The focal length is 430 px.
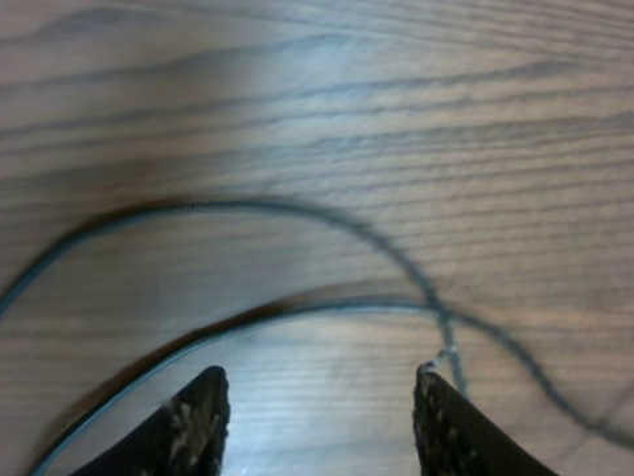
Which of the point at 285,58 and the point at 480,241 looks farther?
the point at 480,241

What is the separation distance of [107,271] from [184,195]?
0.04m

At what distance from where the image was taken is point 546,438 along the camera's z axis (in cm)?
24.7

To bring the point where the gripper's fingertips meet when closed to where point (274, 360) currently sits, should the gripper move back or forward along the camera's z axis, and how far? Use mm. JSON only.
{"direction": "forward", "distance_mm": 104}

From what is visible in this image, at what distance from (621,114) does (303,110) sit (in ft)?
0.50

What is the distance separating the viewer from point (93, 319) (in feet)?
0.58

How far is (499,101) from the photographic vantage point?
186 mm

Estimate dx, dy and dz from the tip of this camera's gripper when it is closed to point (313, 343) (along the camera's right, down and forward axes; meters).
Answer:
(-0.003, 0.015, 0.106)

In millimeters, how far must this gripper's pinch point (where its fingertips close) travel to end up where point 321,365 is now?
113

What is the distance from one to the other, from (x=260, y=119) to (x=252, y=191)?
0.094 feet

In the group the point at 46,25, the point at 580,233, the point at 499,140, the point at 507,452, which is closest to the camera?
the point at 507,452

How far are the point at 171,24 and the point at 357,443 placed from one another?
0.21m

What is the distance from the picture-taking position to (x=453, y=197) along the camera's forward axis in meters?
0.20

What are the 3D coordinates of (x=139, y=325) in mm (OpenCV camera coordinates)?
(-75, 37, 183)

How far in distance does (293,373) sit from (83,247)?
10.6 cm

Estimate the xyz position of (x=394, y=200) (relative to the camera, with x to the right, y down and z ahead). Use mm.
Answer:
(34, -17, 189)

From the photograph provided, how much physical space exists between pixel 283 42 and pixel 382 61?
0.04 m

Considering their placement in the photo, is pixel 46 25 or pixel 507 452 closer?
pixel 507 452

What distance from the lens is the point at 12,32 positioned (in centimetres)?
14.7

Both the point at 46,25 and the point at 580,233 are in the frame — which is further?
the point at 580,233

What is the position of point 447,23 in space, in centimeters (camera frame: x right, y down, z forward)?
(5.3, -8.8, 17.3)

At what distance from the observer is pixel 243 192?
17.6cm

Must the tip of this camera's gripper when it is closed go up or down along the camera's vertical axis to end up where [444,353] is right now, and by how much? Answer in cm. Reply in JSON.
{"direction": "down", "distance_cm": 2.5}

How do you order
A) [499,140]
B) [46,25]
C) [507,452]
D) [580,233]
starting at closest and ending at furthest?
[507,452], [46,25], [499,140], [580,233]

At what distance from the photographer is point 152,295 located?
0.592 feet

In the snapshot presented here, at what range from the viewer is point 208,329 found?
189 mm

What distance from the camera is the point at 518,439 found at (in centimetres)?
24.3
